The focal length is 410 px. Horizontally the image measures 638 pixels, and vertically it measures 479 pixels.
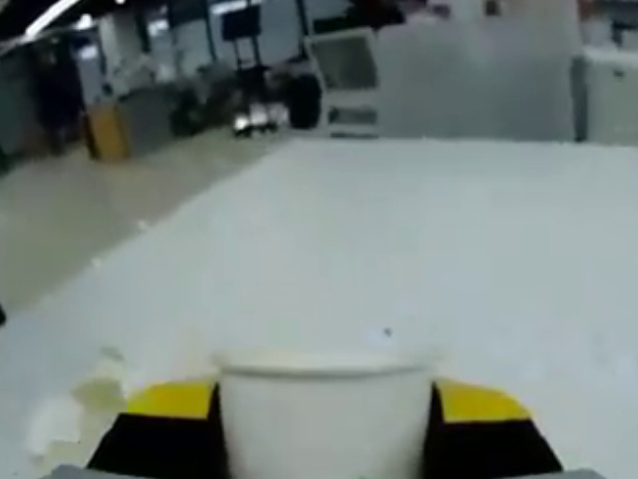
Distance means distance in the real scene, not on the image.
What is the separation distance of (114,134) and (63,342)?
4.946 meters

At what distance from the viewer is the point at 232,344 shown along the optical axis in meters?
0.390

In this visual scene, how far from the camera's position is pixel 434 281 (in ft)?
1.406

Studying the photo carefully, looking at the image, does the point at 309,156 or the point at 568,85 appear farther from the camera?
the point at 309,156

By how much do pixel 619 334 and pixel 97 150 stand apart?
18.094ft

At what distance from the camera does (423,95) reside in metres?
0.882

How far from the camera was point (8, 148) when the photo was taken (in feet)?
14.357

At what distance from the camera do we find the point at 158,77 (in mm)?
4826

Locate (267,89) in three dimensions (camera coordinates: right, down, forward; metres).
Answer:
(-0.631, -1.838, 4.859)

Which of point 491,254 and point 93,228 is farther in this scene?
point 93,228

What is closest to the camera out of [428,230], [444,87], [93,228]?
[428,230]

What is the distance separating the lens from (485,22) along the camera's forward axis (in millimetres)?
756

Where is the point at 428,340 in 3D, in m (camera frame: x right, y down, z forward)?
(0.096, 0.090, 0.352)

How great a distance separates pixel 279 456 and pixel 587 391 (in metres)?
0.281

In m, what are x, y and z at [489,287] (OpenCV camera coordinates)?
(0.173, 0.052, 0.398)

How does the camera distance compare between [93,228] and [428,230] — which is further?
[93,228]

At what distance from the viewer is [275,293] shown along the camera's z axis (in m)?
0.460

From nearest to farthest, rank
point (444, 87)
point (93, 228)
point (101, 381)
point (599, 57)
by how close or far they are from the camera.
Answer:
1. point (101, 381)
2. point (444, 87)
3. point (599, 57)
4. point (93, 228)

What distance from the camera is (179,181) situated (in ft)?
11.754

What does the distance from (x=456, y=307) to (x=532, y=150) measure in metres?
0.514

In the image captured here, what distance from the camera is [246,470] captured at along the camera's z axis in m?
0.089

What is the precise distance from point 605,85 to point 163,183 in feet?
11.700

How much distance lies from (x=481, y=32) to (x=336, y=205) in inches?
20.44
